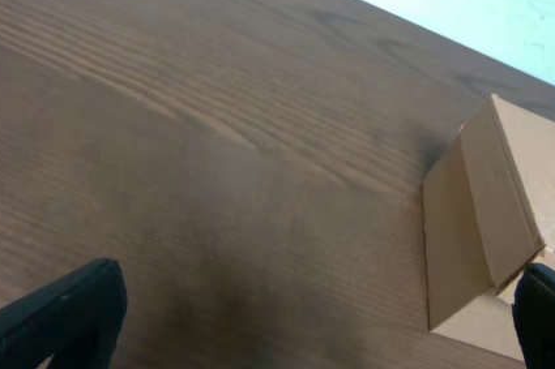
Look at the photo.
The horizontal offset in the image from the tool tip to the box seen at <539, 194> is 4.7 inches to the right.
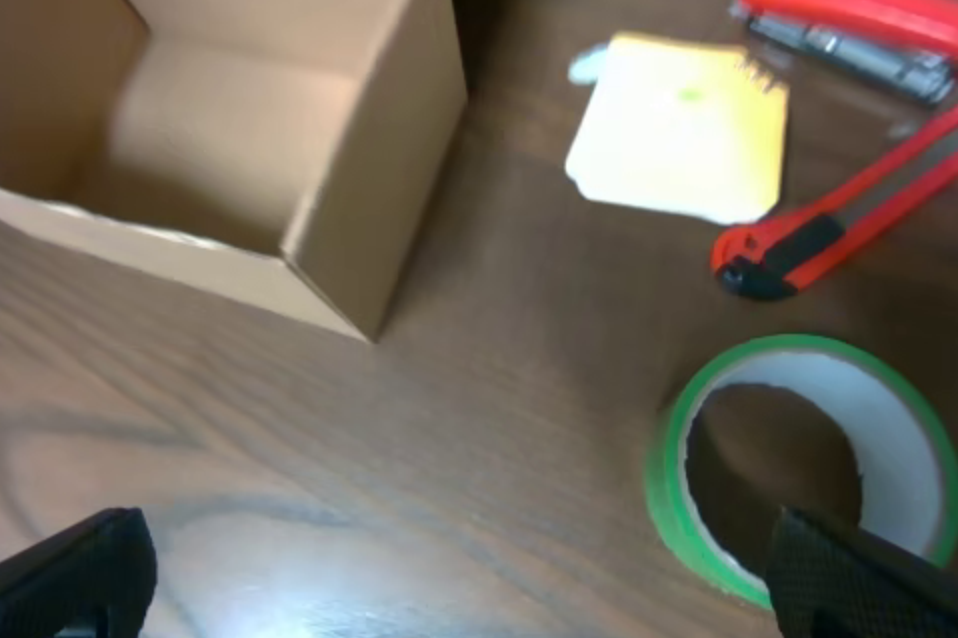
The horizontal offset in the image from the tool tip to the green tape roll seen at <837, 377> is 5.3 inches to the right.
